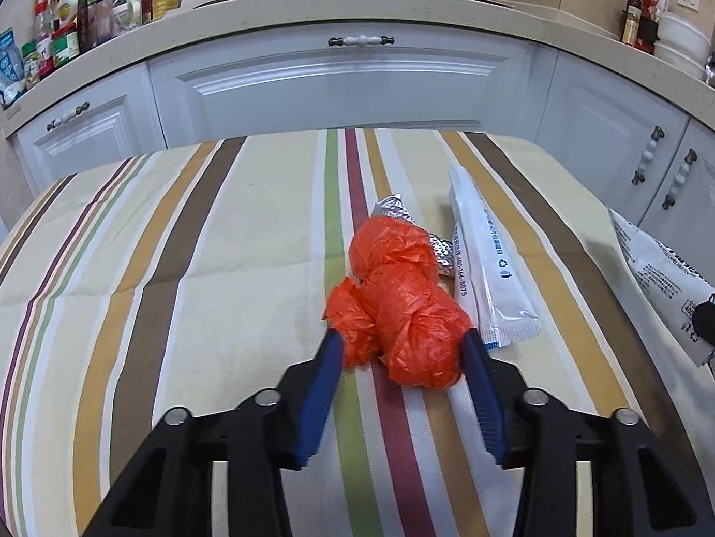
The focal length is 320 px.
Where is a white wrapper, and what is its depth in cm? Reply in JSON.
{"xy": [495, 301], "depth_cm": 14.8}
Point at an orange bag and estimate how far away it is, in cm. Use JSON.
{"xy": [398, 313], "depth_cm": 12.2}
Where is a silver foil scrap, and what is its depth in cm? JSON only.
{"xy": [444, 247], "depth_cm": 18.4}
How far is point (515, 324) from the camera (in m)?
0.14
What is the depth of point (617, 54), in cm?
38.5
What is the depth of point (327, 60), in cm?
47.9
